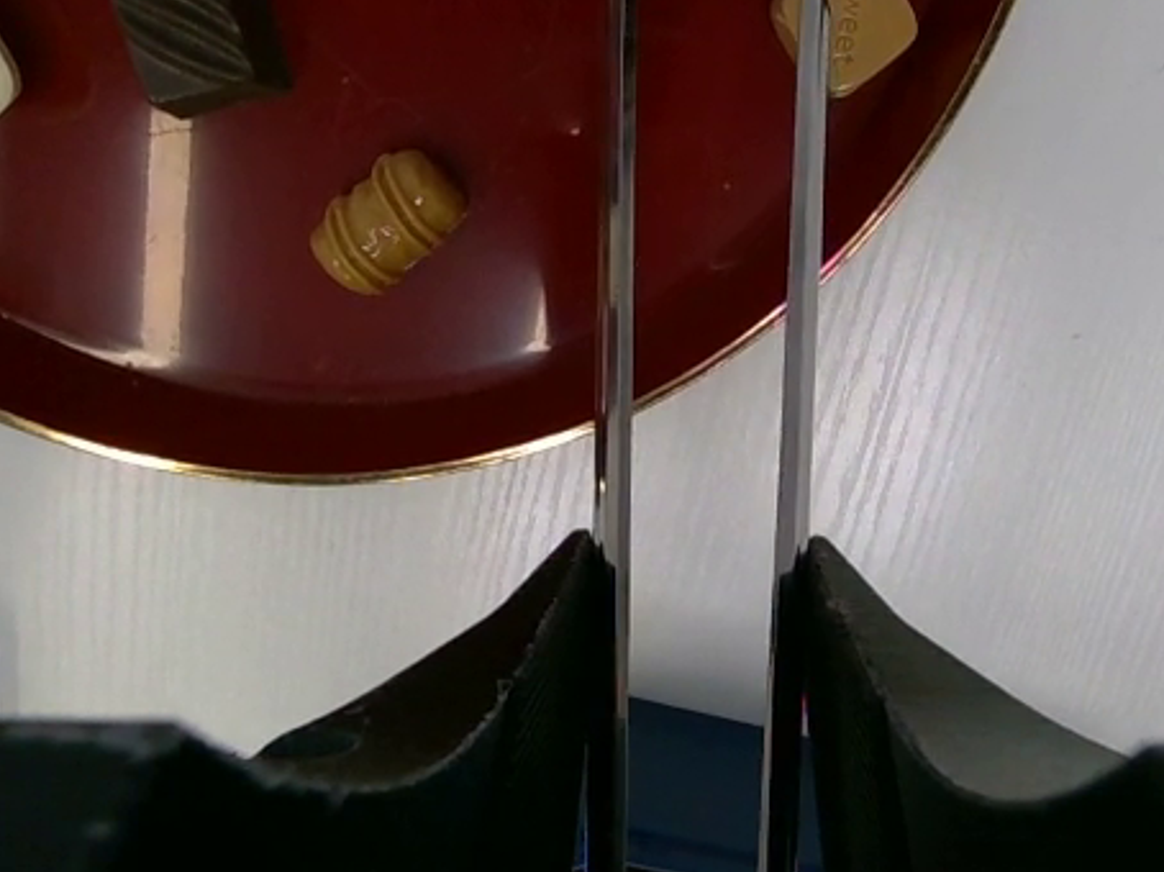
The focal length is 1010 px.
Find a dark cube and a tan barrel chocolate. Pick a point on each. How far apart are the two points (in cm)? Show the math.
Dark cube: pixel (203, 39), depth ≈ 19.2 cm
Tan barrel chocolate: pixel (380, 226), depth ≈ 20.7 cm
Gap across the image ≈ 4.5 cm
Depth gap = 20.7 − 19.2 = 1.5 cm
Total distance = √(gap across the image² + depth gap²) = √(4.5² + 1.5²) = 4.7 cm
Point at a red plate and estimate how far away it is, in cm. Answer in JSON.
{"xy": [111, 283], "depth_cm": 22.1}
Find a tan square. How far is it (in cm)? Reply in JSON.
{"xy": [875, 21], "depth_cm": 20.6}
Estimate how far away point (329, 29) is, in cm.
20.9
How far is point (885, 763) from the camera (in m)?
0.073
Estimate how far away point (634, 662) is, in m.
0.267
